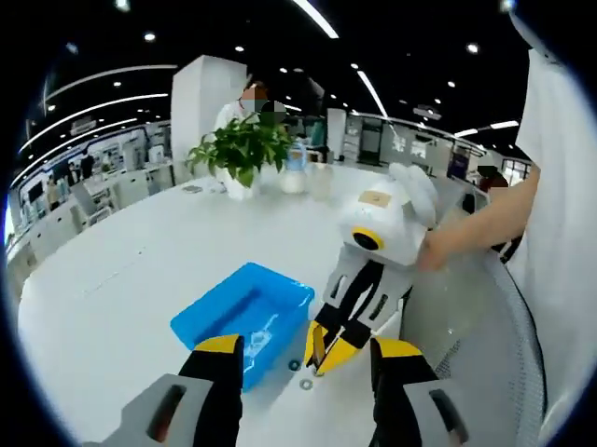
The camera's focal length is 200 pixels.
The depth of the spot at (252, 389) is 17.6 centimetres.
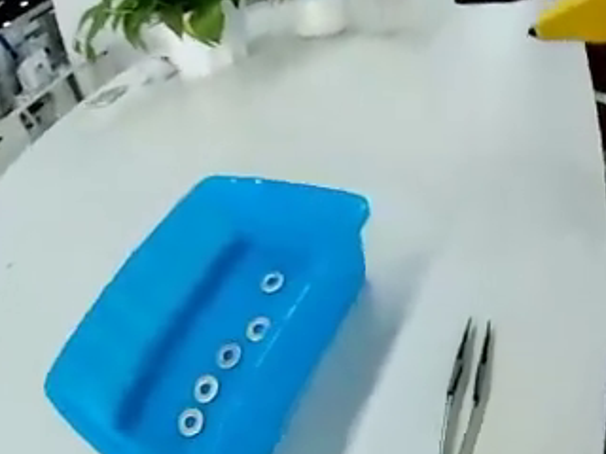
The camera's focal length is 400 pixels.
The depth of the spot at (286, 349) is 16.3 centimetres.
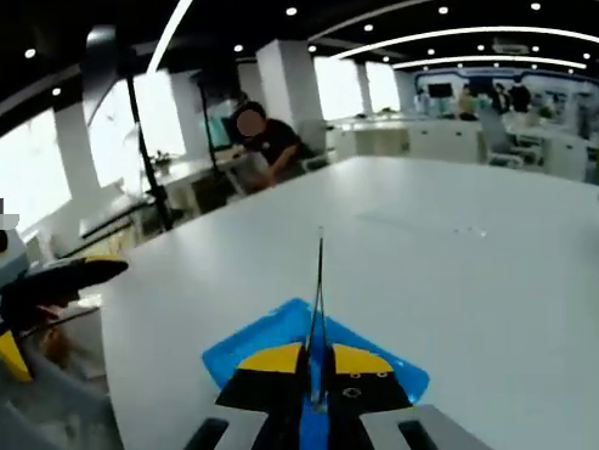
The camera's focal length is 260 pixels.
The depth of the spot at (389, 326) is 26.8 centimetres.
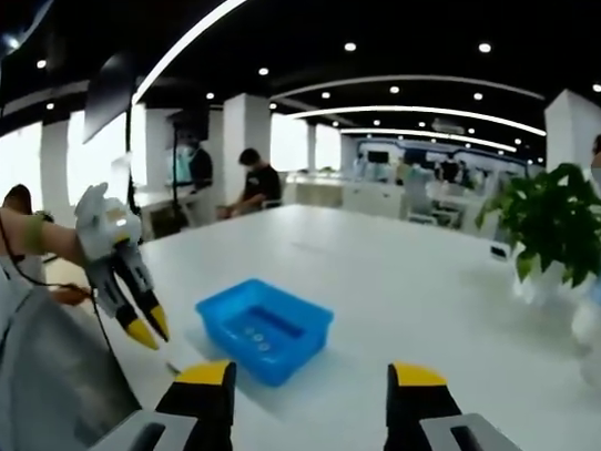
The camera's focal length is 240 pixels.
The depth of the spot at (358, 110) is 468.0 centimetres.
